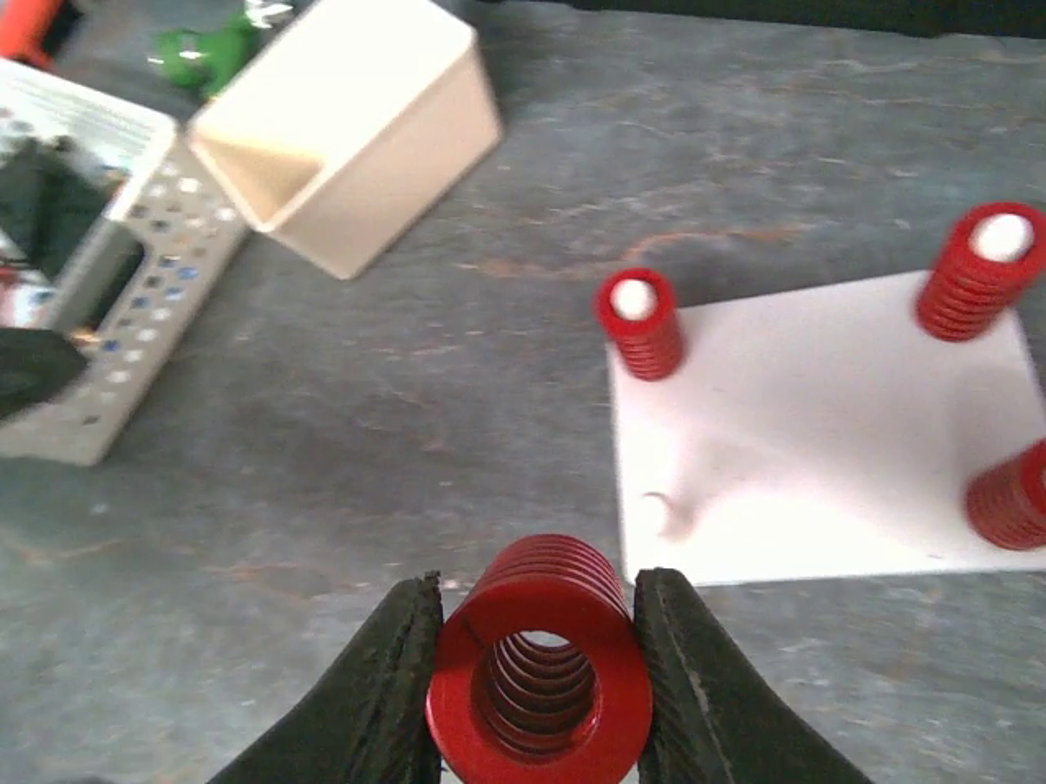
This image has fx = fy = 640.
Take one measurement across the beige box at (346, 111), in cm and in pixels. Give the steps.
True size ≈ 12.3 cm
Endpoints: (278, 39), (432, 202)
Size in the image = √((432 − 278)² + (202 − 39)²) = 224 px
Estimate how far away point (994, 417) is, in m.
0.234
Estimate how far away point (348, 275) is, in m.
0.364
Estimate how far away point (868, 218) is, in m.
0.287
